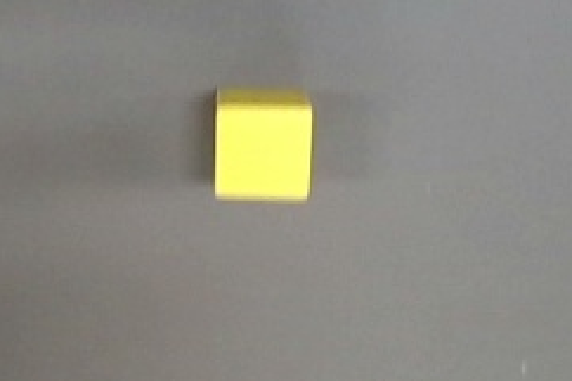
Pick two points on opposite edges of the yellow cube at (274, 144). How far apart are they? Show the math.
Physical size ≈ 4.9 cm
Edges: (216, 144), (310, 144)
Size in pixels = 310 - 216 = 94 px
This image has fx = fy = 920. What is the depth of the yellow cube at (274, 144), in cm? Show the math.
Depth = focal length * physical size / size in pixels = 920 * 4.9 / 94 = 48.0 cm
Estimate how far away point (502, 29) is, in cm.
51.1
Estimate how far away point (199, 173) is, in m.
0.537
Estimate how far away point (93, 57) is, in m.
0.527
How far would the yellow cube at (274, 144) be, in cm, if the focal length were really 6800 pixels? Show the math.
Depth = focal length * physical size / size in pixels = 6800 * 4.9 / 94 = 354.5 cm
